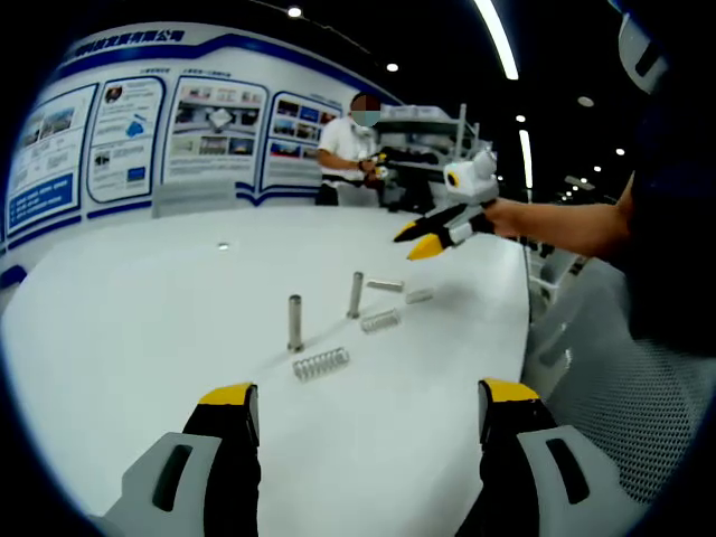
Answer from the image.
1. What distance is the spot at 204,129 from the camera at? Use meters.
1.413
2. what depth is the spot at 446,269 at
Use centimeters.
55.0
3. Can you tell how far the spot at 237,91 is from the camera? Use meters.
1.447
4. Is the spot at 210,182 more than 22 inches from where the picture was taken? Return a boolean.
True
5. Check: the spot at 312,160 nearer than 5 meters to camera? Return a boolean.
True
